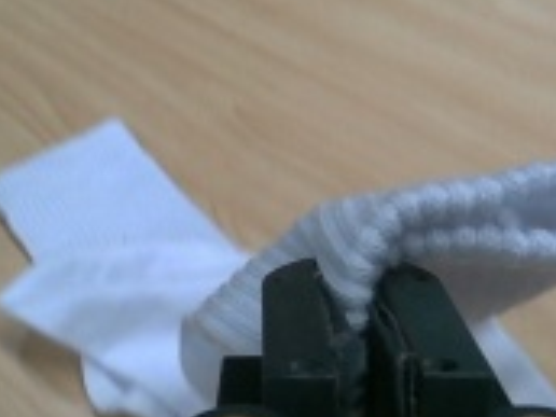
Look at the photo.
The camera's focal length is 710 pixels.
please estimate depth for the point at <121, 276>
In millimeters, please.
=> 275
What's the depth of the point at <428, 117> in this frame? In millimeters, please.
=> 355
what depth is the point at <441, 105> at
In millimeters, please.
=> 362
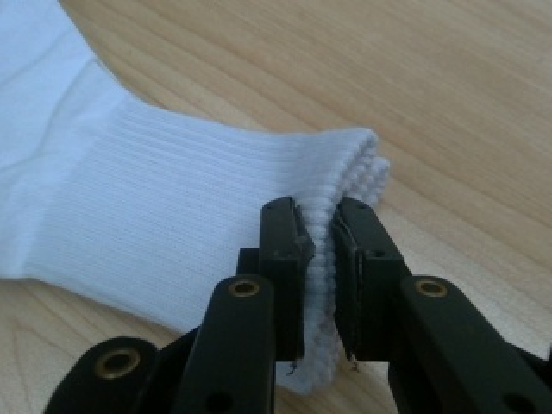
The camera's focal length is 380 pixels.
please estimate depth for the ribbed cuff @ <321, 173>
In millimeters, please.
=> 101
What's the depth of the point at <219, 31> in this frame? In millimeters, please.
=> 171
what depth is the point at <180, 304> at
In millimeters, please.
=> 98
